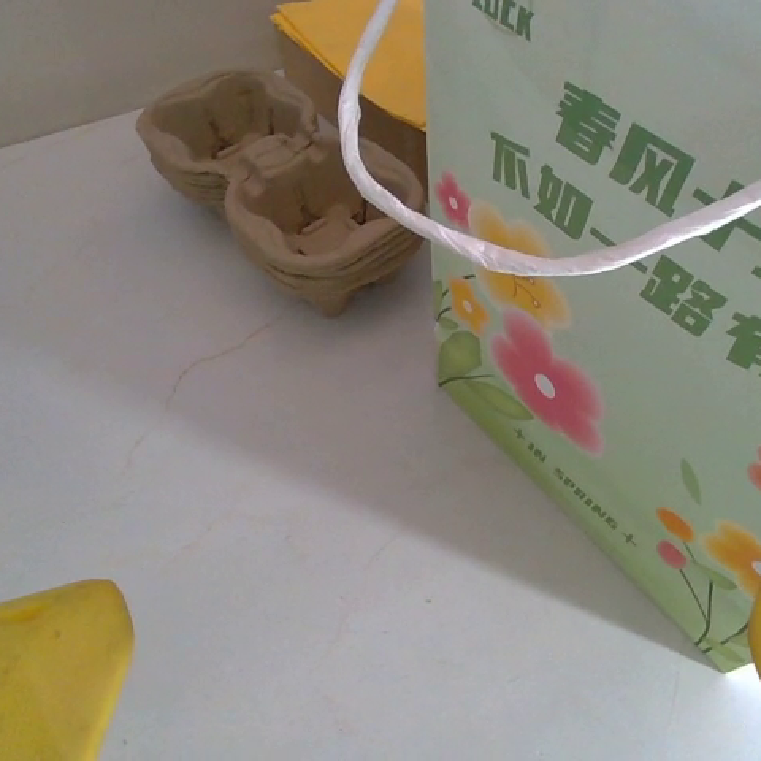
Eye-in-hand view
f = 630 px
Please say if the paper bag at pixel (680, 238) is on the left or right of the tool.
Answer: right
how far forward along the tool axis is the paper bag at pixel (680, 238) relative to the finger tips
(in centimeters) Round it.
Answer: 3 centimeters
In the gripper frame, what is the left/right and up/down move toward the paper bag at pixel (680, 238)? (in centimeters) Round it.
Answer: 4 centimeters to the right; 5 centimeters up
